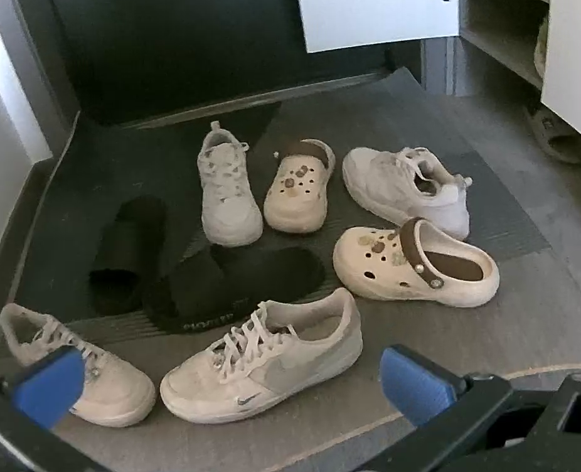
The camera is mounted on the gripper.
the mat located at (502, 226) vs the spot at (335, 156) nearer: the mat located at (502, 226)
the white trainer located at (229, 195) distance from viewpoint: 81.2 centimetres
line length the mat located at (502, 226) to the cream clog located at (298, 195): 37.0 centimetres
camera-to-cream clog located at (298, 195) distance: 80.1 centimetres
